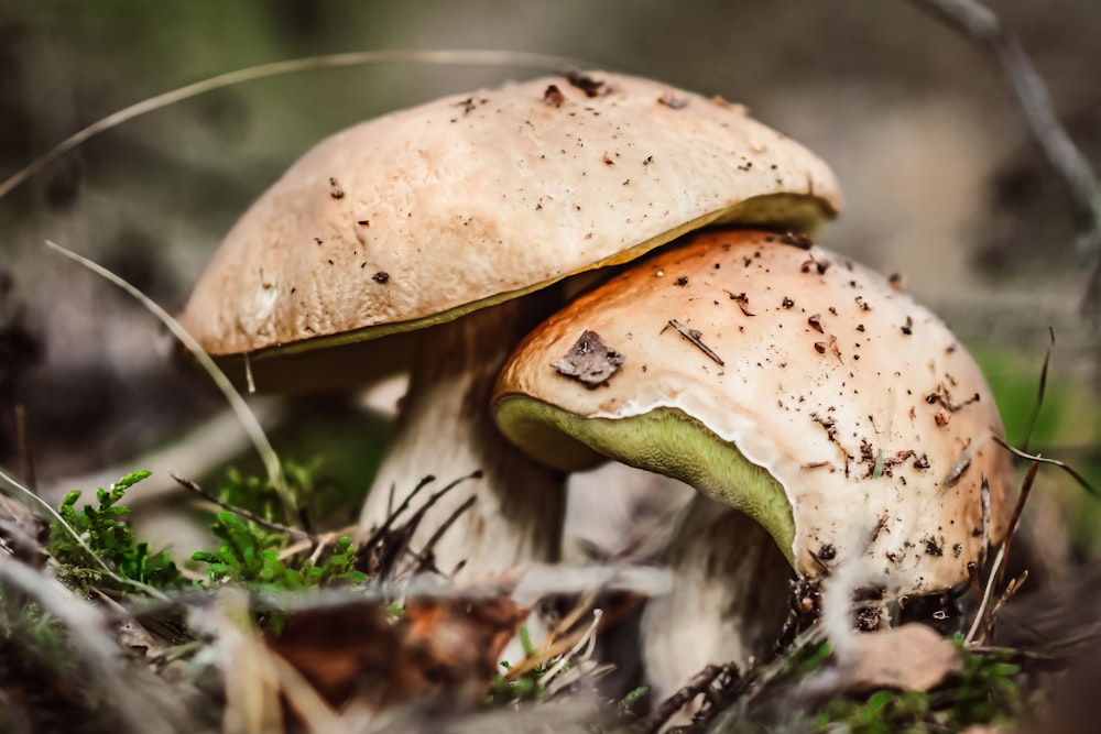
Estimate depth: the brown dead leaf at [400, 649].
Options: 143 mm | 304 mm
143 mm
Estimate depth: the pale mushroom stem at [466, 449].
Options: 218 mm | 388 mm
218 mm
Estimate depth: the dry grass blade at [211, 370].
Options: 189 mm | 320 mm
189 mm
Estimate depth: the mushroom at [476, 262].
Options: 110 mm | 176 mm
176 mm
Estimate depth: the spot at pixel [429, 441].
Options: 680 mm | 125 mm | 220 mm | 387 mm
220 mm
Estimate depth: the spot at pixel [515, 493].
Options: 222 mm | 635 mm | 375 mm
222 mm
